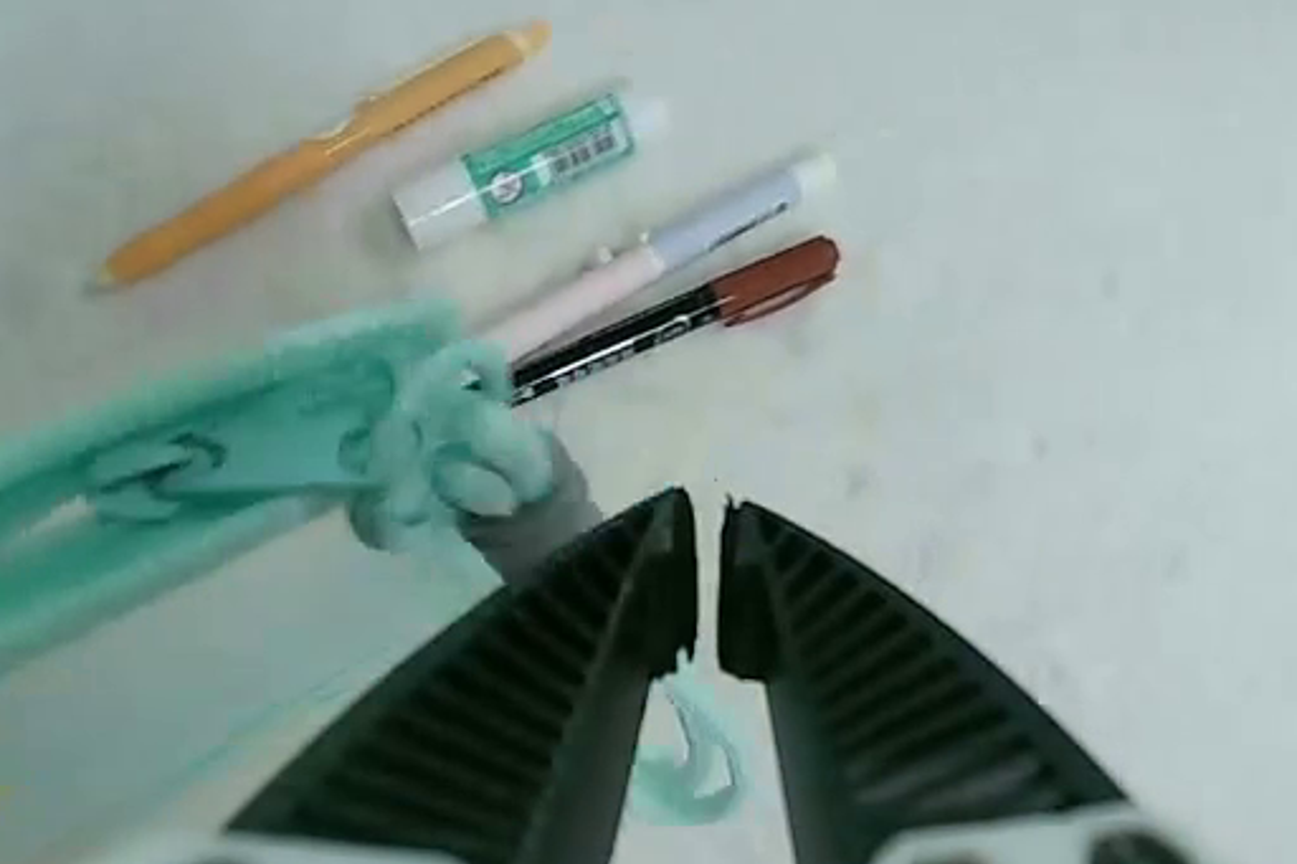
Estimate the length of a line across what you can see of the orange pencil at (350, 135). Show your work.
True size ~ 14.6 cm
Opposite edges: (96, 283), (546, 23)
Size in the image = sqrt((546 - 96)**2 + (283 - 23)**2) = 520 px
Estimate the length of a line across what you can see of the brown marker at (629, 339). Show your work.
True size ~ 10.0 cm
Opposite edges: (514, 386), (839, 256)
Size in the image = sqrt((839 - 514)**2 + (386 - 256)**2) = 350 px
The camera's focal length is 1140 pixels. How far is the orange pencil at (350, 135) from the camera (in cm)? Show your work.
Depth = focal length * true size / size in the image = 1140 * 14.6 / 520 = 32.0 cm
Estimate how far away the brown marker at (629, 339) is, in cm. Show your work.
Depth = focal length * true size / size in the image = 1140 * 10.0 / 350 = 32.6 cm
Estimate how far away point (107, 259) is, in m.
0.312
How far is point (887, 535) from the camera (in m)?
0.328
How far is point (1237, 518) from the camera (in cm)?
34.5
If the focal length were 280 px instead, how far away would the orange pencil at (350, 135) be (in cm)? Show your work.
Depth = focal length * true size / size in the image = 280 * 14.6 / 520 = 7.9 cm
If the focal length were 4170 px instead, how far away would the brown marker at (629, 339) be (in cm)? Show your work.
Depth = focal length * true size / size in the image = 4170 * 10.0 / 350 = 119.1 cm
